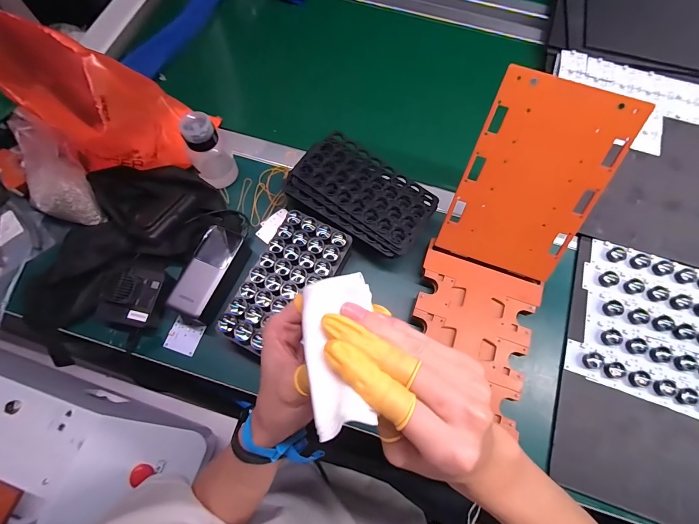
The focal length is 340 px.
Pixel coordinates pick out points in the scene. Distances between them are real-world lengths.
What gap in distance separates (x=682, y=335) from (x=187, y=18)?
1030mm

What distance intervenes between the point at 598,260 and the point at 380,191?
14.04 inches

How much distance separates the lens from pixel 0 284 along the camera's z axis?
1.574ft

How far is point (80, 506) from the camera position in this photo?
0.432 meters

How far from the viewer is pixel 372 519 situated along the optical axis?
0.459 meters

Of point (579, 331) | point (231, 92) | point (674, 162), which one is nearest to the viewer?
point (579, 331)

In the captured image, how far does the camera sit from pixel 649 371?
1.540ft

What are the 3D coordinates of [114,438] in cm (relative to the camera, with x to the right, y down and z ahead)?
(-31.2, 23.5, 45.6)

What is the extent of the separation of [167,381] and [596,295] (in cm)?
68.4

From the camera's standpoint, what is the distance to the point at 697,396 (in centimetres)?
45.7

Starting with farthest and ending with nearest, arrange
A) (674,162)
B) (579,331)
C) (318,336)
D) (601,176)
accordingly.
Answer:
(674,162) → (579,331) → (601,176) → (318,336)

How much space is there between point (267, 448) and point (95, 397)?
43.6cm

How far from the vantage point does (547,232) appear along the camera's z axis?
449 mm

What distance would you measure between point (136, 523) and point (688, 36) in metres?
1.272

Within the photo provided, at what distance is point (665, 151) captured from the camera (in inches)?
23.31

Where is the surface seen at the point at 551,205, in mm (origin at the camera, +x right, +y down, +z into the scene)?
(255, -71, 433)

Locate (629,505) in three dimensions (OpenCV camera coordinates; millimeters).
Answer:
(347, 301, 425)

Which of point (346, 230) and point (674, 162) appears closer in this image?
point (346, 230)

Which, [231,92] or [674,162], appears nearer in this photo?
[674,162]

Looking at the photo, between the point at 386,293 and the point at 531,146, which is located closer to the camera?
the point at 531,146

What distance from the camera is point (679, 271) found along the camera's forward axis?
51.5cm

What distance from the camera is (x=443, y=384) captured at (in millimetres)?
196

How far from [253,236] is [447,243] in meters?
0.293
